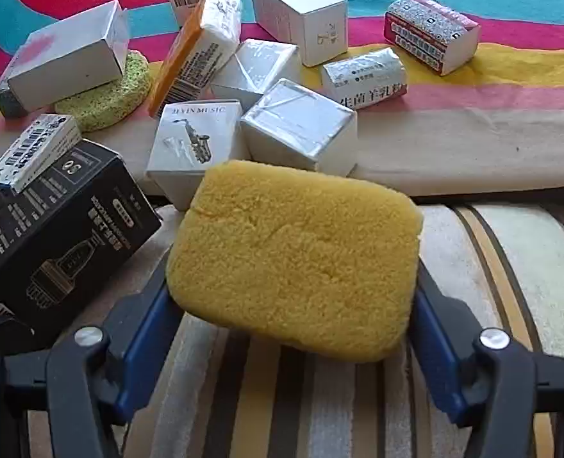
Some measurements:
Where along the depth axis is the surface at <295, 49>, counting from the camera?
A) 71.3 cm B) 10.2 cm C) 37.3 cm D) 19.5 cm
D)
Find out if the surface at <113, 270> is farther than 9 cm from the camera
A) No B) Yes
B)
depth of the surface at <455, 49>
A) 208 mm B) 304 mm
A)
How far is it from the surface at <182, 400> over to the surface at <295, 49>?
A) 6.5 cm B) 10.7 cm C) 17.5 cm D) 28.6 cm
C)
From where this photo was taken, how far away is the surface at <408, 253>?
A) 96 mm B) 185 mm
A)
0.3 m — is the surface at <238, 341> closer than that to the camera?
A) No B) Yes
B)
